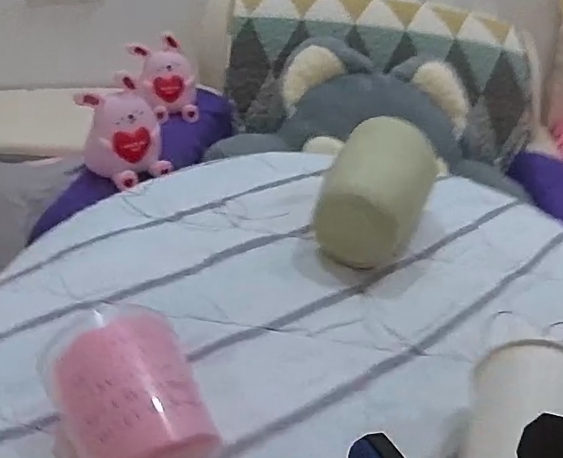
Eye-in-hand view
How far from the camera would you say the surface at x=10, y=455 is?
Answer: 19.2 centimetres
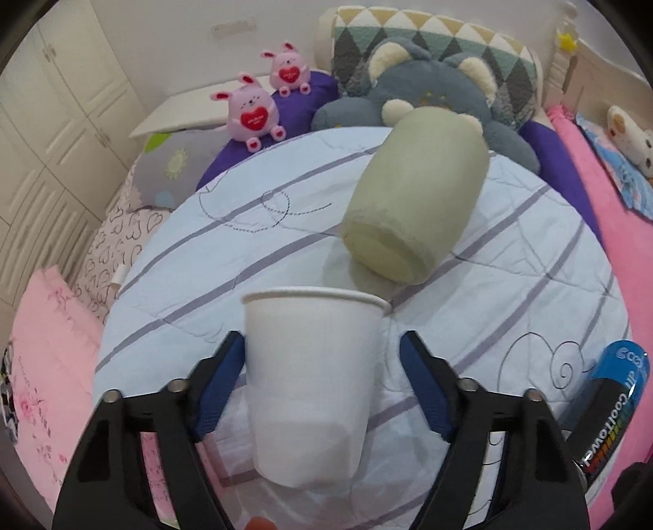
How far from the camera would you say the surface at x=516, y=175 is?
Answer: 18.9 centimetres
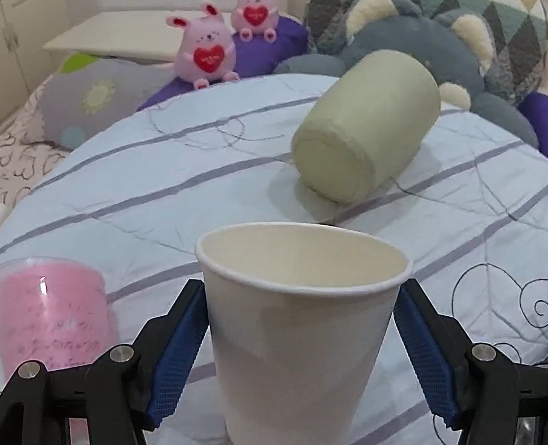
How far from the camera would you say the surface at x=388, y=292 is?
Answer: 9.1 centimetres
